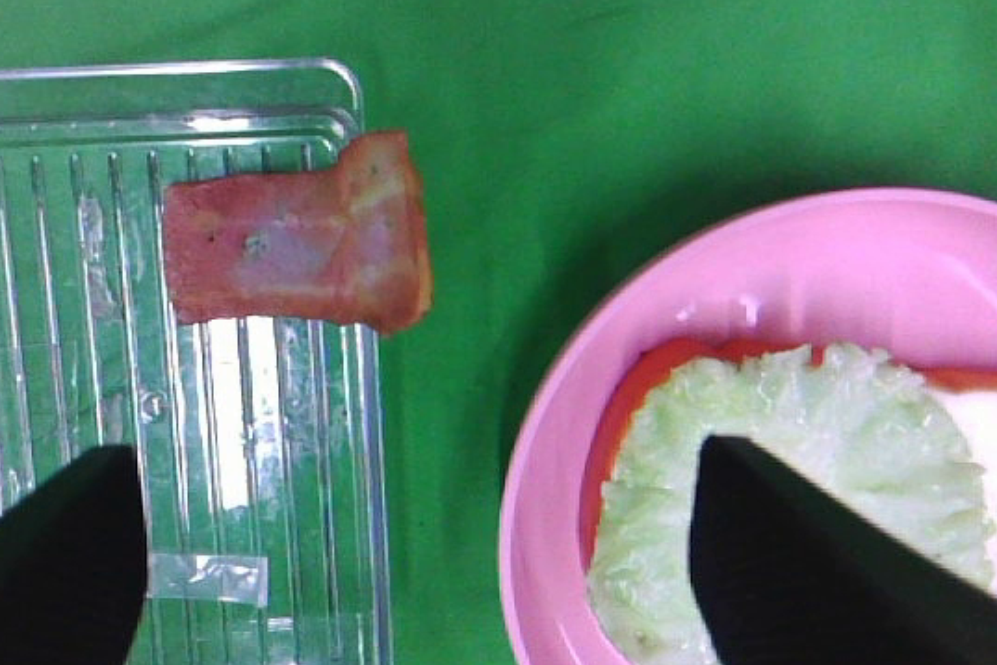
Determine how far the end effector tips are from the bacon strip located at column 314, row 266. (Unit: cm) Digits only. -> 15.4
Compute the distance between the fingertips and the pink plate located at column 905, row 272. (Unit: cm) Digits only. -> 21.3
